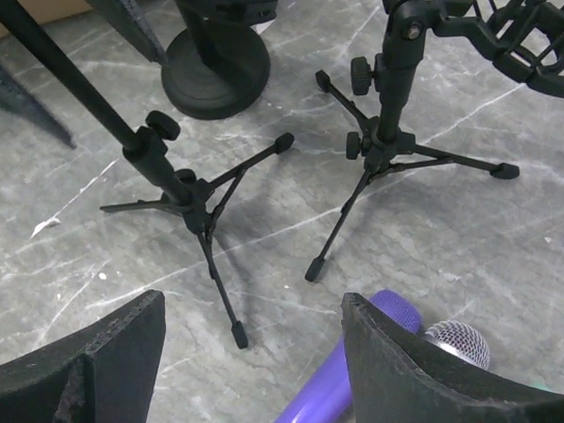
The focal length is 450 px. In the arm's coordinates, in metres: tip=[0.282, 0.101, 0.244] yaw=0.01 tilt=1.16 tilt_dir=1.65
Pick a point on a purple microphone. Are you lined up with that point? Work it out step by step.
Purple microphone: at (299, 420)
Spot straight below the gripper: (304, 347)
Gap right in the picture ≈ -0.003 m
Gap up in the picture ≈ -0.054 m
Picture right, in the arm's axes = (cos(yaw), sin(yaw)) = (cos(0.01), sin(0.01)) = (1.000, 0.010)
Picture up, in the arm's axes = (-sin(yaw), cos(yaw)) = (-0.010, 1.000)
Move = gap right * picture right + gap up * picture up = -0.003 * (1.000, 0.010) + (-0.054) * (-0.010, 1.000) = (-0.002, -0.054) m
Goal = tip + move = (0.282, 0.101) + (-0.002, -0.054) = (0.280, 0.047) m
Distance to move = sqrt((-0.002)^2 + (-0.054)^2) = 0.054 m
Lined up (within 0.02 m)? 0.054 >= 0.02, so no
